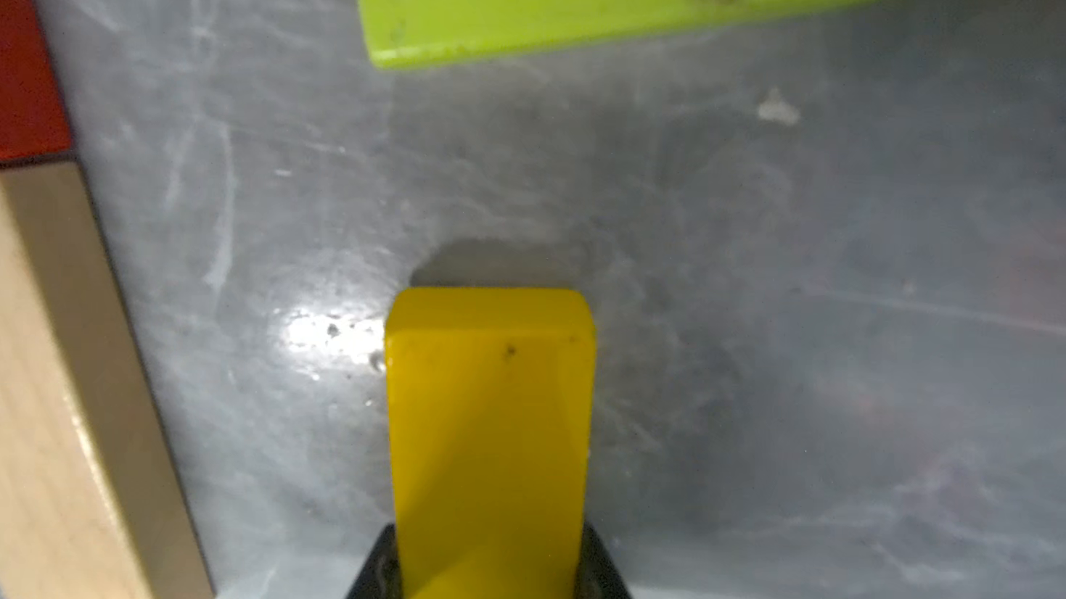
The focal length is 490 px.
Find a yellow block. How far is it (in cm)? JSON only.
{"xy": [488, 354], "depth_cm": 6.6}
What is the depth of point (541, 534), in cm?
7.5
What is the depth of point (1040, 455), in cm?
8.3
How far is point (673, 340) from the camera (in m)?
0.081
